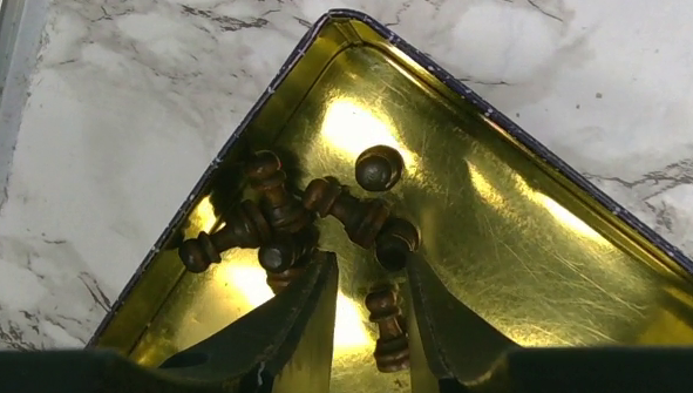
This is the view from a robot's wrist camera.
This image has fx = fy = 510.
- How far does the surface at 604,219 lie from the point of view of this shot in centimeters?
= 16.5
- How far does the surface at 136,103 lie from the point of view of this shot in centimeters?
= 19.1
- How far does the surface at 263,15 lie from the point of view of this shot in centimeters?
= 18.0
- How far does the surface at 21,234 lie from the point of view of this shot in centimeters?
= 20.6
